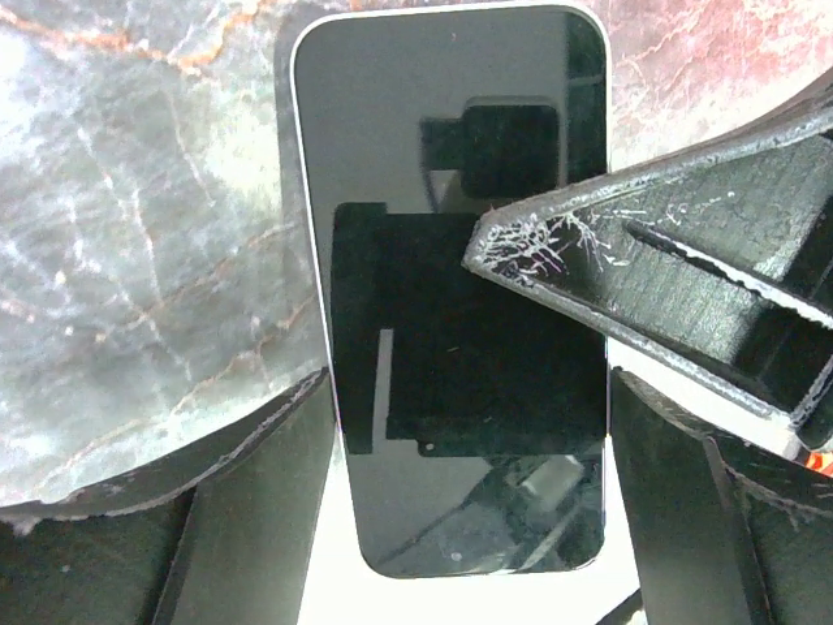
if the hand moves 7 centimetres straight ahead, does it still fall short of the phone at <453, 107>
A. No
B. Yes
A. No
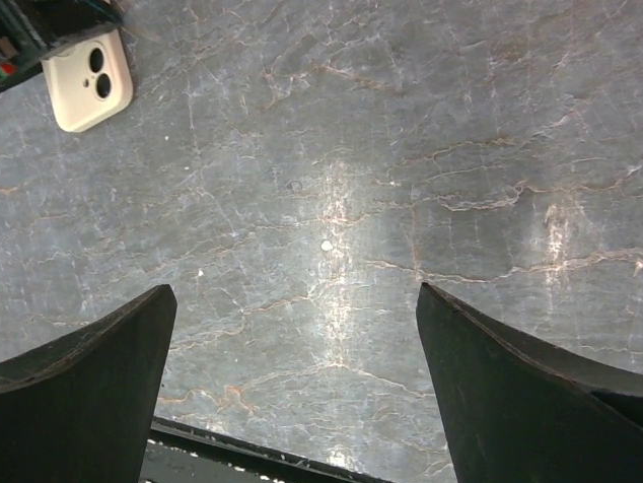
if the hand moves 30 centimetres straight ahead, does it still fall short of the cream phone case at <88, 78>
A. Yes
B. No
B. No
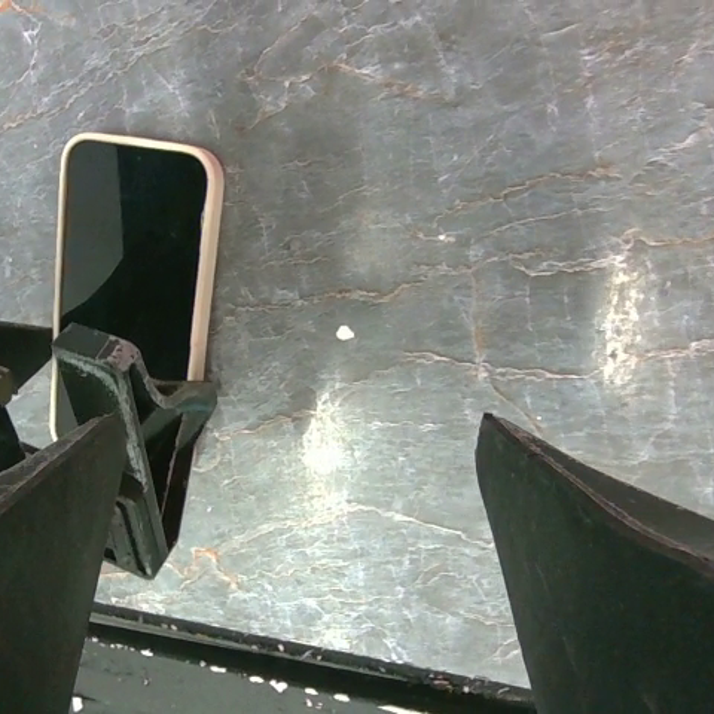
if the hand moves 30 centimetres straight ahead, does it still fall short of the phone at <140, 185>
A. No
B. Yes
A. No
